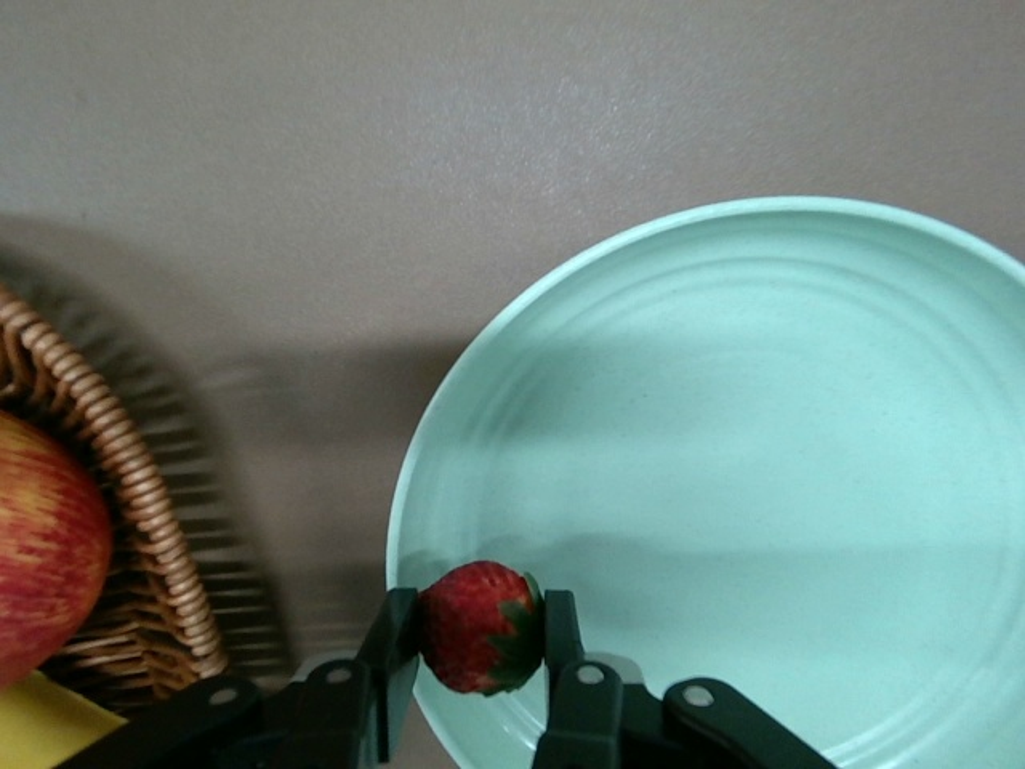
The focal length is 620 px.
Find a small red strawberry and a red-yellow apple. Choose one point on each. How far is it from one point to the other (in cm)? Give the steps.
Small red strawberry: pixel (482, 620), depth ≈ 14.6 cm
Red-yellow apple: pixel (55, 519), depth ≈ 14.4 cm
Difference in the image plane ≈ 10.3 cm
Depth difference = 14.6 - 14.4 = 0.2 cm
Distance = sqrt(difference in the image plane^2 + depth difference^2) = sqrt(10.3^2 + 0.2^2) = 10.3 cm
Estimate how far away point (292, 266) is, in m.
0.176
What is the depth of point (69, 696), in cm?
17.9
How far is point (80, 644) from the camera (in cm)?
19.3
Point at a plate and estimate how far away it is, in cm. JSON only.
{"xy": [739, 431], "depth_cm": 17.6}
